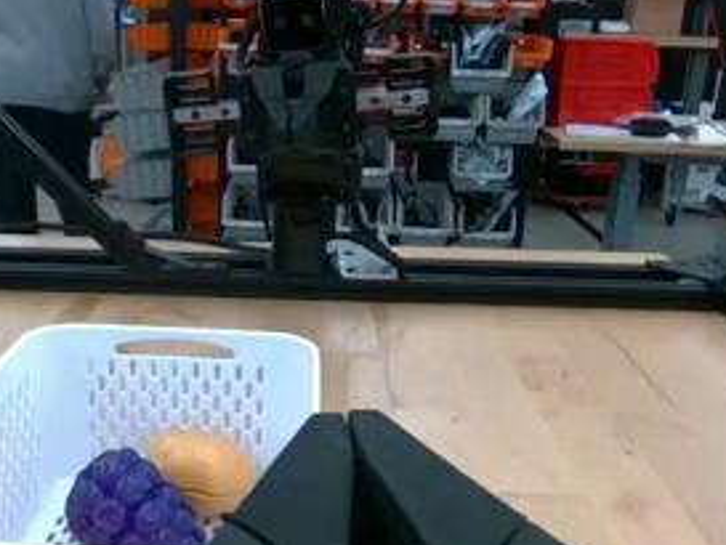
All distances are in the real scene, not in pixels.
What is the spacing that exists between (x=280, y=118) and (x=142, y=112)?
2262 millimetres

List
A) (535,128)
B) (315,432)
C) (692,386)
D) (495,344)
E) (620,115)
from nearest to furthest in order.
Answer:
(315,432) → (692,386) → (495,344) → (535,128) → (620,115)

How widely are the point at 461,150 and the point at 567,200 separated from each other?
1.540 metres

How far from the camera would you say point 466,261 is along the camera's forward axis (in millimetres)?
822

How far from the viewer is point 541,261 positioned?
84.2cm

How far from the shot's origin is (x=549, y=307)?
2.487 feet

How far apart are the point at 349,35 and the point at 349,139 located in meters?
0.082

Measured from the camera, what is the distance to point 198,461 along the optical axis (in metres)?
0.400

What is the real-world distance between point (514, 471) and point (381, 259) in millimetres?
331

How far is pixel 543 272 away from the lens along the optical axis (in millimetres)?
811

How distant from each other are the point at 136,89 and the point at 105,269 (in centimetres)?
205.8

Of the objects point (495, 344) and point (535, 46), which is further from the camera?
point (535, 46)

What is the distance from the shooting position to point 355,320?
2.306ft

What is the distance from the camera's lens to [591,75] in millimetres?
2382

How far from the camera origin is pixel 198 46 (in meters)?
2.528

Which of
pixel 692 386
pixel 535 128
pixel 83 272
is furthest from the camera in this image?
pixel 535 128

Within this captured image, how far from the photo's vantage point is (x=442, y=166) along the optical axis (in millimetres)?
2325

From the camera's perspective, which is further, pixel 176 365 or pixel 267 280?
pixel 267 280

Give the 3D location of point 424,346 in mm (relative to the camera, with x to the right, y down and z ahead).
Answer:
(44, 56, 654)

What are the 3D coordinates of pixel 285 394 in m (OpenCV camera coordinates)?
(-0.039, 0.061, 0.426)

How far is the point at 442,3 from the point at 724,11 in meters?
2.043

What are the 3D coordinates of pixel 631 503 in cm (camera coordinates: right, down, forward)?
(13.8, 12.0, 46.3)

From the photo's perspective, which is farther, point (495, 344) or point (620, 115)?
point (620, 115)
